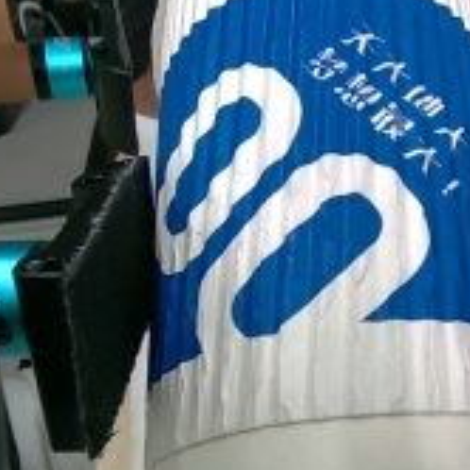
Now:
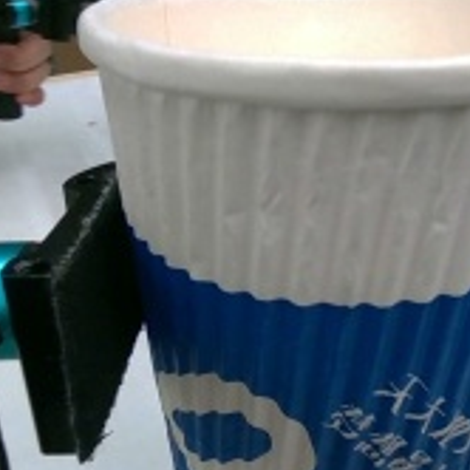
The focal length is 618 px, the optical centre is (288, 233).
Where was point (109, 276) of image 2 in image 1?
on the gripper
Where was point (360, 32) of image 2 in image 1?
out of view
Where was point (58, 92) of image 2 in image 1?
hidden
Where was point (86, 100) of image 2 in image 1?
hidden
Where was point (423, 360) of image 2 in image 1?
moved
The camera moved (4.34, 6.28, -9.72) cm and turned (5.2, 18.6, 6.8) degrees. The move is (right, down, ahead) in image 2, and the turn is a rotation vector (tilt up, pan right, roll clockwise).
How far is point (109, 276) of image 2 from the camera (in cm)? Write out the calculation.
In image 1: it moves with the camera, so can't triangulate
Depth by eye: about 8.3 cm
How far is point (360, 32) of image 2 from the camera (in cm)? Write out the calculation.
In image 1: out of view, so can't triangulate
Depth by eye: about 10.5 cm
